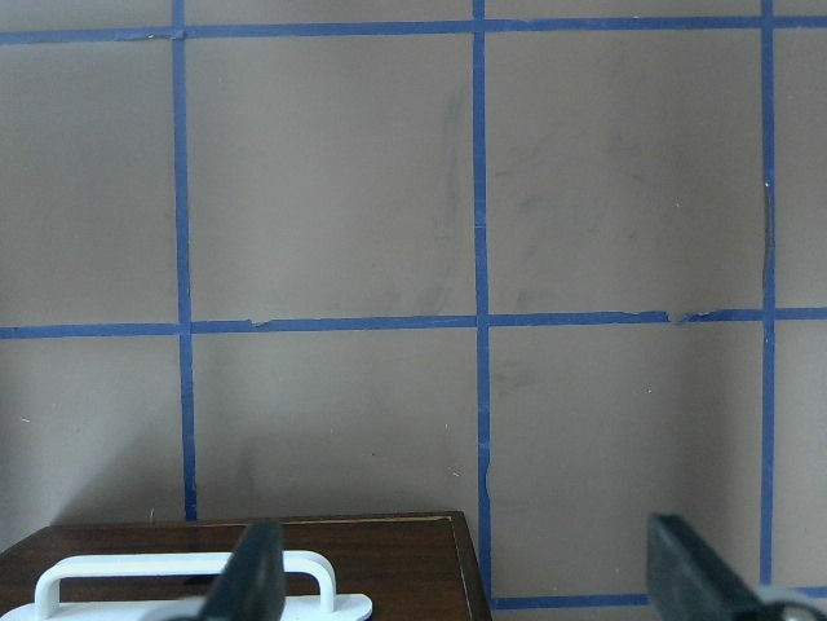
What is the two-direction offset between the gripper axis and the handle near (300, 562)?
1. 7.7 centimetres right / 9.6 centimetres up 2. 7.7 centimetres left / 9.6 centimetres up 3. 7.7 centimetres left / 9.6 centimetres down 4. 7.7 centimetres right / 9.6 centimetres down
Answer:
3
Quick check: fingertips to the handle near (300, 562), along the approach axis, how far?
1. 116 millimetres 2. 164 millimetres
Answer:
2
